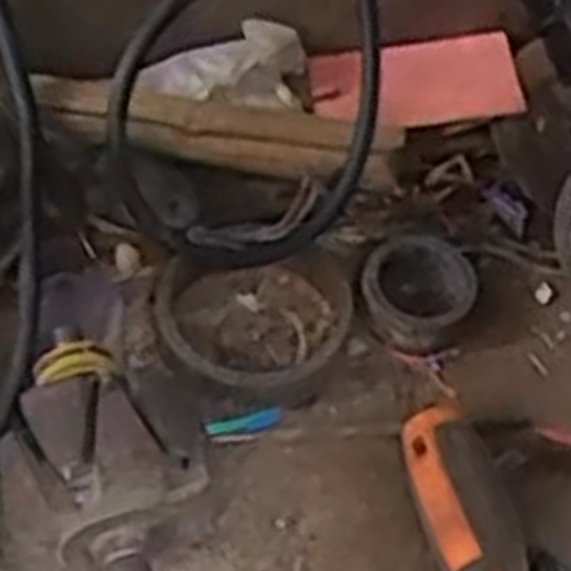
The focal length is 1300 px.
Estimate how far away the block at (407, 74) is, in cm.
58.0
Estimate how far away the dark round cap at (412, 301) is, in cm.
53.8
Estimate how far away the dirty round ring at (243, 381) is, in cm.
52.5
